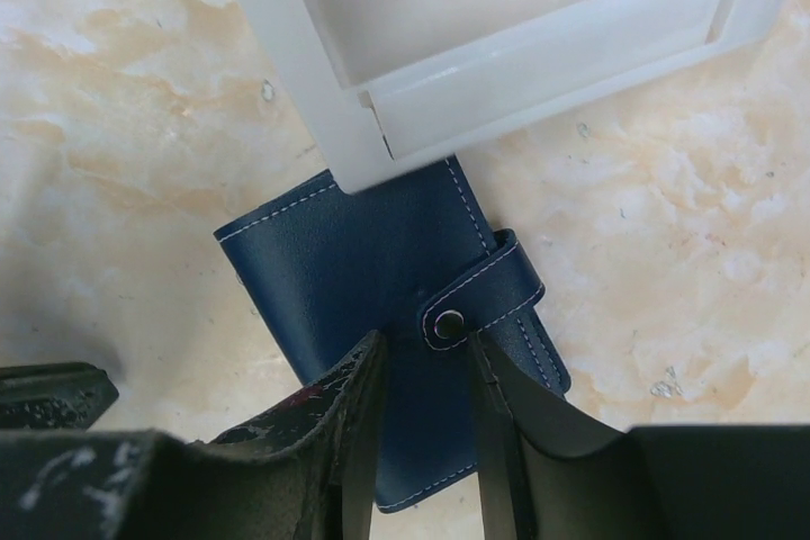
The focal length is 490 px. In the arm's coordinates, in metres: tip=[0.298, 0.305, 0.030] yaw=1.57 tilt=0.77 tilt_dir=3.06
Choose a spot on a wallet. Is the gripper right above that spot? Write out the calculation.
Wallet: at (384, 259)
Spot straight below the gripper: (429, 340)
Error right in the picture: about -0.014 m
Error up in the picture: about 0.025 m
Picture right, in the arm's axes = (cos(yaw), sin(yaw)) = (cos(1.57), sin(1.57)) = (0.001, 1.000)
Picture up, in the arm's axes = (-sin(yaw), cos(yaw)) = (-1.000, 0.001)
Move = error right * picture right + error up * picture up = -0.014 * (0.001, 1.000) + 0.025 * (-1.000, 0.001) = (-0.025, -0.014) m
Goal = tip + move = (0.298, 0.305) + (-0.025, -0.014) = (0.273, 0.291) m
Length of the move = sqrt((-0.025)^2 + (-0.014)^2) = 0.029 m
Lined up (within 0.02 m)? 0.029 >= 0.02, so no
